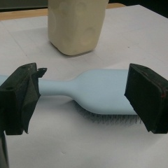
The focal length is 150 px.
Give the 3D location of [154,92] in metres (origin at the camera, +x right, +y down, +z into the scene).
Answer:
(0.038, 0.004, 0.085)

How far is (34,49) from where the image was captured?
0.919 feet

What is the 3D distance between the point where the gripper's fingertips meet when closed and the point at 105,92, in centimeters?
7.7

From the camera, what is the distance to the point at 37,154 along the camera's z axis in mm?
150

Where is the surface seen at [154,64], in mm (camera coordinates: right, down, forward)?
(144, -41, 317)

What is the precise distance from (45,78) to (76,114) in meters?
0.078

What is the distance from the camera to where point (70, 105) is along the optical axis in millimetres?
202

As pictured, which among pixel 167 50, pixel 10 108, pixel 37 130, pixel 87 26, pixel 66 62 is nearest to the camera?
pixel 10 108

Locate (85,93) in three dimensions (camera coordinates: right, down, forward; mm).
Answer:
(2, 11, 176)

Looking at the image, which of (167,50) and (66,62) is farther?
(167,50)

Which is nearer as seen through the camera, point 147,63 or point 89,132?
point 89,132

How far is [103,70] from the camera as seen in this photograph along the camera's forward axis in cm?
20.6

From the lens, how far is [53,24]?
0.839ft

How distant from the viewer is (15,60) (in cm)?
24.8

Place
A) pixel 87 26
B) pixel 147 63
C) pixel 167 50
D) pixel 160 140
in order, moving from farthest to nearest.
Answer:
1. pixel 167 50
2. pixel 147 63
3. pixel 87 26
4. pixel 160 140

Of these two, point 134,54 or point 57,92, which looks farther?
point 134,54

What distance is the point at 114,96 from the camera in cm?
17.6

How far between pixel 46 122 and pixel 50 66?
108 millimetres

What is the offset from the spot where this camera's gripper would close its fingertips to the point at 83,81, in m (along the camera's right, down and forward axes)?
(0.001, 0.002, 0.079)

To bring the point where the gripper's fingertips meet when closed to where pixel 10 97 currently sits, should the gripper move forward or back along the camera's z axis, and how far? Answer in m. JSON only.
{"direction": "back", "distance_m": 0.035}

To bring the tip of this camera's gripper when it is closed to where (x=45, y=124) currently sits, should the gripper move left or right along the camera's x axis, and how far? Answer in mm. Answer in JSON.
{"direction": "left", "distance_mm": 43}

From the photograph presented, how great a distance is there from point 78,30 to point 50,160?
187 millimetres

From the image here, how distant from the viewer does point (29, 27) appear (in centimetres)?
33.7

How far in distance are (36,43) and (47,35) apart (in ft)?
0.134

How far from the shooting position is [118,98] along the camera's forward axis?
0.175 metres

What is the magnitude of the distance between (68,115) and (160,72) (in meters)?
0.207
